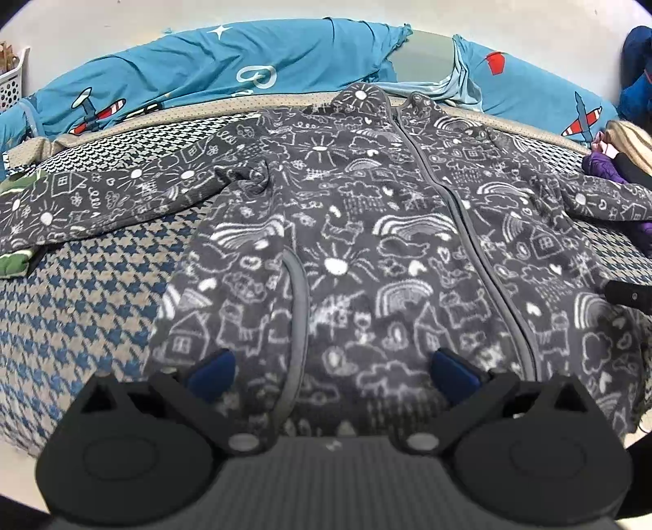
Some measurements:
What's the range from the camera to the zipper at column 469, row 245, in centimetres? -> 21.2 cm
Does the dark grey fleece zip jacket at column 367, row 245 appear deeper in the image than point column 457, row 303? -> yes
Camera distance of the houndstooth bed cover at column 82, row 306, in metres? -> 0.177 m
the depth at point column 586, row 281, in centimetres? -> 19.1 cm
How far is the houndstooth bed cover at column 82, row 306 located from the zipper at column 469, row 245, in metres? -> 0.305 m
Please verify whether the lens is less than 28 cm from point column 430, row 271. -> yes
